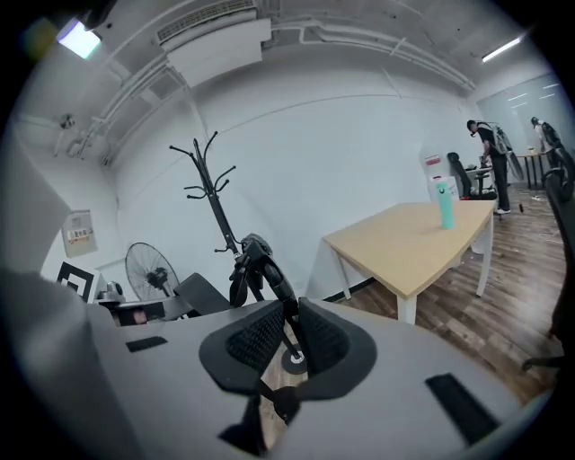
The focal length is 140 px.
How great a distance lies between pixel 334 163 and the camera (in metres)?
1.280

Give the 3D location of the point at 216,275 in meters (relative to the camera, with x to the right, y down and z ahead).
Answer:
(-0.844, 0.478, 1.371)

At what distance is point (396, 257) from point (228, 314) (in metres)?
0.701

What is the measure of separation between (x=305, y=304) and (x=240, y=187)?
4.550 feet

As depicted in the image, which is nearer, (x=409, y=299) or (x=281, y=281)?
(x=281, y=281)

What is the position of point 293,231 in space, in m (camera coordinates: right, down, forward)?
(0.015, -0.011, 1.332)

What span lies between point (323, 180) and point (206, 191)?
104.9 centimetres

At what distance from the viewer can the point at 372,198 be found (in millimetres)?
1325

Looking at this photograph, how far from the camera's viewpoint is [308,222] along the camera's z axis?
1328 mm

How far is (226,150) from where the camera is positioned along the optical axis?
4.050 feet

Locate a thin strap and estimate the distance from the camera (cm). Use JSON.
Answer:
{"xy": [282, 296], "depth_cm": 10.1}

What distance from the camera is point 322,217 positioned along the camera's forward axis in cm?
132.7

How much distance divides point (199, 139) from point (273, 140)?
867 millimetres

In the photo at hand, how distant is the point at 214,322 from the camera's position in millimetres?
62

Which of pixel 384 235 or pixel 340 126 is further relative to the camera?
pixel 340 126

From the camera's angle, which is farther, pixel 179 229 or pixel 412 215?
pixel 179 229

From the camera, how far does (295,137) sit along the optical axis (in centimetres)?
124.4

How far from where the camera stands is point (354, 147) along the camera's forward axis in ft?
4.163
